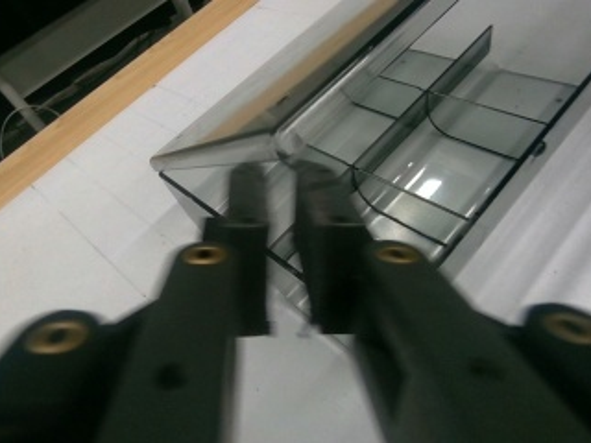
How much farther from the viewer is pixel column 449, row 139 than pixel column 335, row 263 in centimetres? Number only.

12.8

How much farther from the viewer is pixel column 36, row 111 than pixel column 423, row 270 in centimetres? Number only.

126.6

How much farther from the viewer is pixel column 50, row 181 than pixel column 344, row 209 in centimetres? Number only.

17.6

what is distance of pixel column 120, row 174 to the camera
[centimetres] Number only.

25.8

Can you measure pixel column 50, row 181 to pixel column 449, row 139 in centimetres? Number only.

25.9

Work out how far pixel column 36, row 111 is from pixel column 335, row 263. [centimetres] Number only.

161.6

